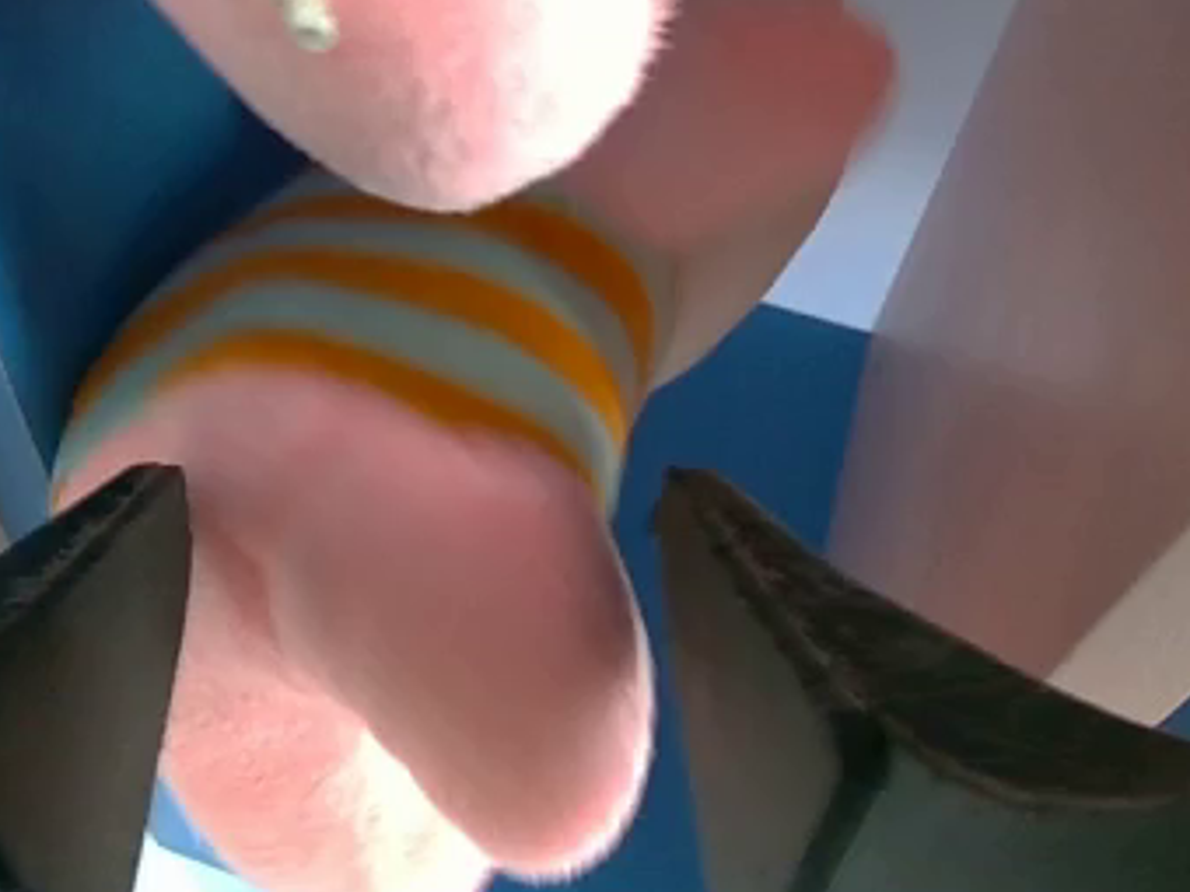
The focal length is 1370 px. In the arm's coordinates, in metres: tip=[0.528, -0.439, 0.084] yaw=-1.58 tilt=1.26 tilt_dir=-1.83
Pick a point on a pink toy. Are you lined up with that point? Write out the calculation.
Pink toy: at (390, 397)
Going straight down, the gripper lands at: (177, 422)
Error right in the image ≈ 0.006 m
Error up in the image ≈ 0.011 m
Image right, in the arm's axes = (cos(yaw), sin(yaw)) = (cos(-1.58), sin(-1.58)) = (-0.009, -1.000)
Image up, in the arm's axes = (-sin(yaw), cos(yaw)) = (1.000, -0.009)
Move = error right · image right + error up · image up = 0.006 · (-0.009, -1.000) + 0.011 · (1.000, -0.009) = (0.011, -0.006) m
New position = tip + move = (0.528, -0.439) + (0.011, -0.006) = (0.539, -0.445) m
Length of the move = √(0.011² + (-0.006)²) = 0.013 m
Lined up (within 0.02 m)? 0.013 < 0.02, so yes
